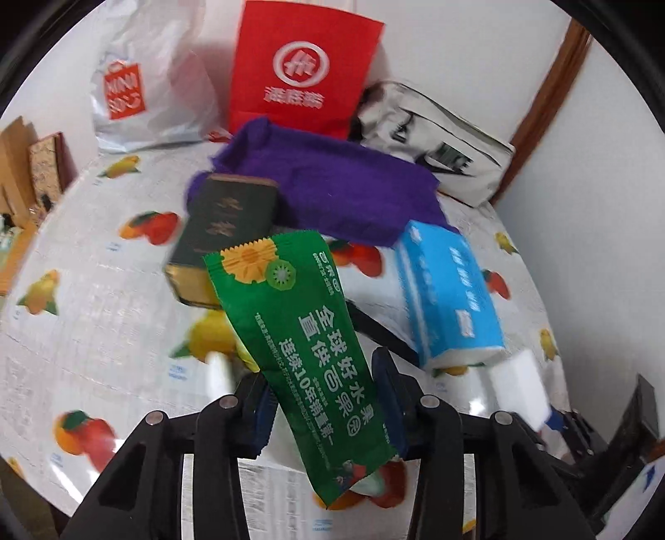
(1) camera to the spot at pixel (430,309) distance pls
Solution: 229 millimeters
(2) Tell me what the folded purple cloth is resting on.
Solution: The purple cloth is on the table with the fruit-patterned cover.
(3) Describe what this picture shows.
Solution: A black two-fingered gripper holds a green packet over a fruit-patterned table with a purple cloth, a dark book with gilt edges, a blue and white package, and several bags, including a red one, at the back.
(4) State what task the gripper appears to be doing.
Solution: The gripper seems to be picking up or moving a green packet above the table.
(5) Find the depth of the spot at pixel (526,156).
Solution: 490 millimeters
